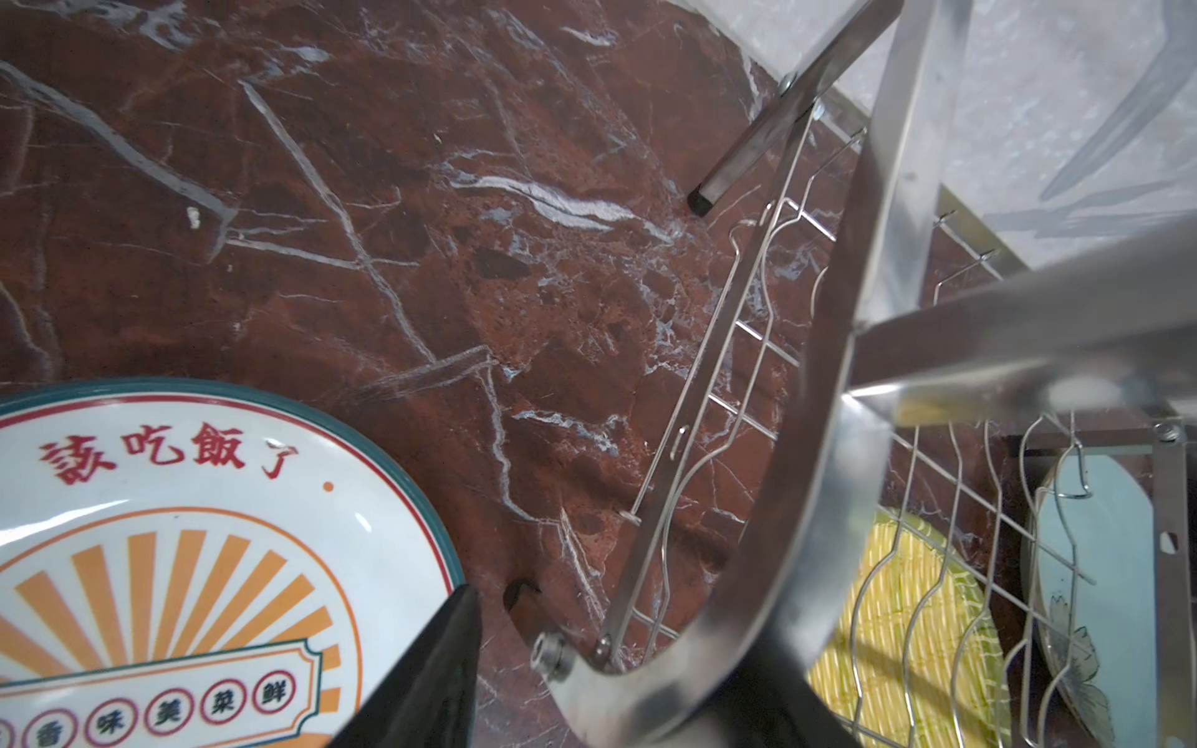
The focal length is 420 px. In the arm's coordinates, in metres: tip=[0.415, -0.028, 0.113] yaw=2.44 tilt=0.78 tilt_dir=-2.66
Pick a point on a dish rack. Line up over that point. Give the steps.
Dish rack: at (862, 362)
Going straight down, the gripper lands at: (510, 551)
Offset right in the picture ≈ 0.027 m
Offset up in the picture ≈ 0.044 m
Picture right, in the arm's axes = (cos(yaw), sin(yaw)) = (cos(2.44), sin(2.44)) = (-0.764, 0.645)
Picture up, in the arm's axes = (-sin(yaw), cos(yaw)) = (-0.645, -0.764)
Move = offset right × picture right + offset up × picture up = 0.027 × (-0.764, 0.645) + 0.044 × (-0.645, -0.764) = (-0.049, -0.016) m
Target = tip + move = (0.415, -0.028) + (-0.049, -0.016) = (0.366, -0.044) m
Length of the move = √((-0.049)² + (-0.016)²) = 0.052 m
Lined up before moving (within 0.02 m)? 0.052 ≥ 0.02, so no
